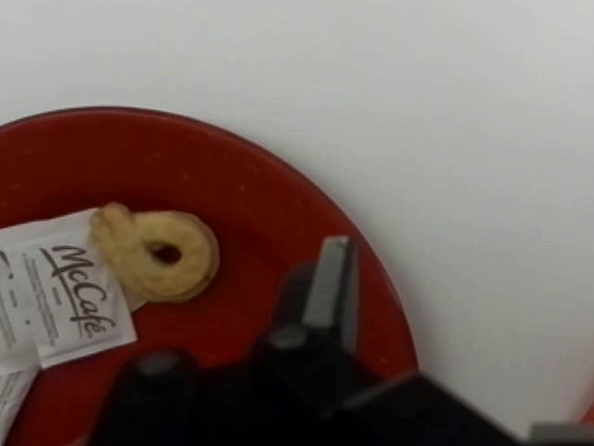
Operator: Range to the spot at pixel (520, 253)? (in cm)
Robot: 32.4 centimeters
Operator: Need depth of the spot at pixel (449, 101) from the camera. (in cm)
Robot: 32.1 centimeters
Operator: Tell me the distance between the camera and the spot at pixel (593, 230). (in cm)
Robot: 31.7 centimeters
